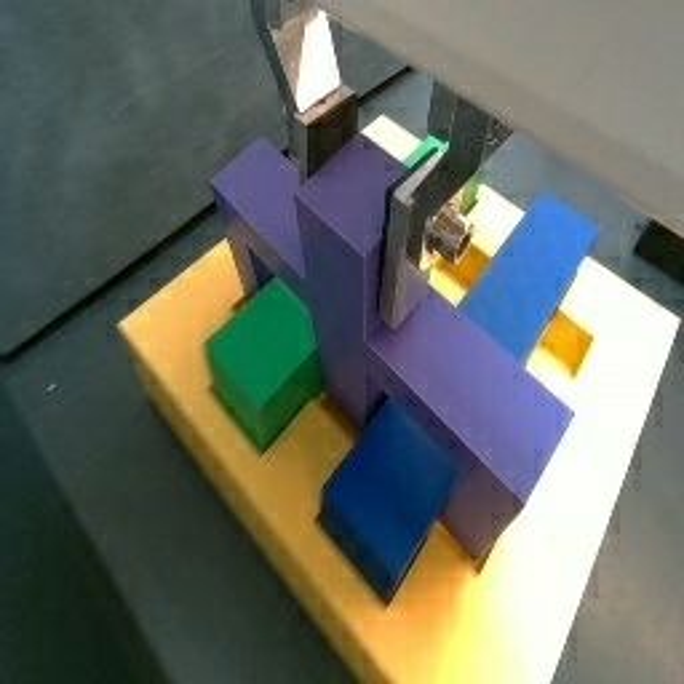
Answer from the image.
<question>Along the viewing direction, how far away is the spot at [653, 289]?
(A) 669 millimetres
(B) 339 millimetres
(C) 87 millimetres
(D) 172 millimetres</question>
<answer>(B)</answer>
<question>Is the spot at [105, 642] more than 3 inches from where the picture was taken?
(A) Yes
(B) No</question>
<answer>(A)</answer>
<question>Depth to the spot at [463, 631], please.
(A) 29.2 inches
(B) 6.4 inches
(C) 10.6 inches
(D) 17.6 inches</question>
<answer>(B)</answer>
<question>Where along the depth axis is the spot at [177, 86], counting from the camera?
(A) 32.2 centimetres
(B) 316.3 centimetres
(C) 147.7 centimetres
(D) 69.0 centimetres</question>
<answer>(A)</answer>
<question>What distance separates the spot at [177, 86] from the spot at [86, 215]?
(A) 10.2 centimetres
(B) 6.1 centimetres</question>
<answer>(A)</answer>
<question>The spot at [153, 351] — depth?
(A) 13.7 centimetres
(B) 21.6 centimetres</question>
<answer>(B)</answer>
